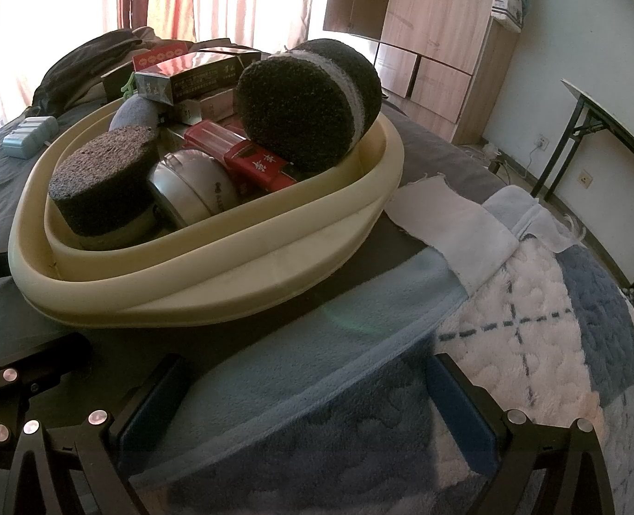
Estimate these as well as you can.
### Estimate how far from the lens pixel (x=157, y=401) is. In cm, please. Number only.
7.2

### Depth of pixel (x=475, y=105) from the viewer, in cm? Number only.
141.7

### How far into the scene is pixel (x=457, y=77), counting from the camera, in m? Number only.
1.338

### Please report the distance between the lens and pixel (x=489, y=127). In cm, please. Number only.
149.7

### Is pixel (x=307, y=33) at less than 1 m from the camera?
No.

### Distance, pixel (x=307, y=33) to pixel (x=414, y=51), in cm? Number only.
96.0

